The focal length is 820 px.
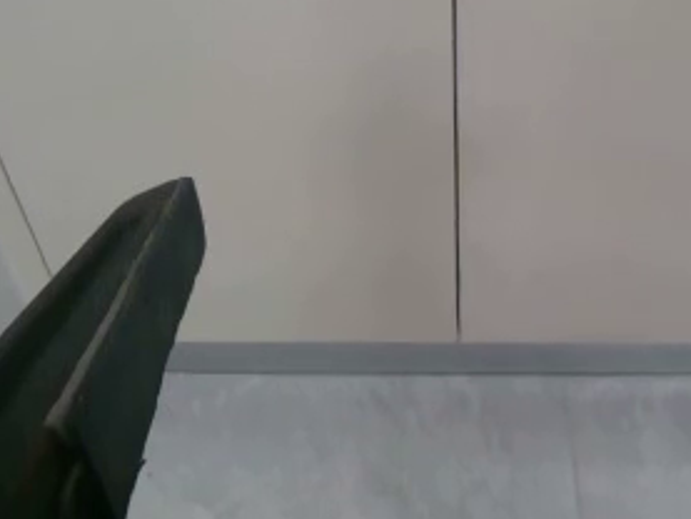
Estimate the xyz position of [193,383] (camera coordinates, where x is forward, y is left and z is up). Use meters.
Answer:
(1.000, 0.179, -0.148)

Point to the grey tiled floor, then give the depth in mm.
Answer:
[502,505], 847 mm

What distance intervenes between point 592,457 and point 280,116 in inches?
19.86

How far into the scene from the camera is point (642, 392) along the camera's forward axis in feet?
3.005

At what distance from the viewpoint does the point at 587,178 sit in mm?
709

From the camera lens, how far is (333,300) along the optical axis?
0.850 metres

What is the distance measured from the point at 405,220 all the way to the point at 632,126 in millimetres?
227

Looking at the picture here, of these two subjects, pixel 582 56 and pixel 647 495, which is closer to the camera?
pixel 582 56

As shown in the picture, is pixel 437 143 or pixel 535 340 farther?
pixel 535 340

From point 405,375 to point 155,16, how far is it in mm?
512

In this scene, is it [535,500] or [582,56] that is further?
[535,500]

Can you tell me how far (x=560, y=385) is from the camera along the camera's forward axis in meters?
0.938

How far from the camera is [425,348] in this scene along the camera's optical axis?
94.2 centimetres

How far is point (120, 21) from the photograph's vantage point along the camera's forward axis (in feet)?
2.144

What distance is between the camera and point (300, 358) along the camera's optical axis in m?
0.973

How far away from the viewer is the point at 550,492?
0.848m

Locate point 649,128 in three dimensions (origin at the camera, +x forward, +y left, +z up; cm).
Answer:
(66.7, -26.2, 11.3)

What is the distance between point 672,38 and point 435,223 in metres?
0.272
